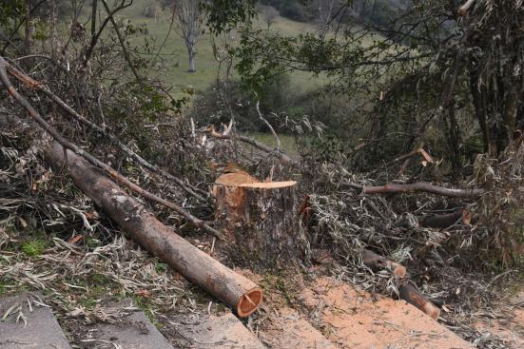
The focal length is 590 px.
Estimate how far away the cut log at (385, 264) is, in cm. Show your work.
Edge pixels: (361, 255), (407, 276)
Actual size ≈ 39.2 cm
Size in the image = √((407 − 361)² + (276 − 255)²) = 51 px
Distance = focal length × actual size ÷ size in the image = 590 × 39.2 ÷ 51 = 453.5 cm
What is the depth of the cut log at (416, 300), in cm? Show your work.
Edge pixels: (399, 285), (438, 318)
Actual size ≈ 38.2 cm
Size in the image = √((438 − 399)² + (318 − 285)²) = 51 px
Distance = focal length × actual size ÷ size in the image = 590 × 38.2 ÷ 51 = 441.9 cm
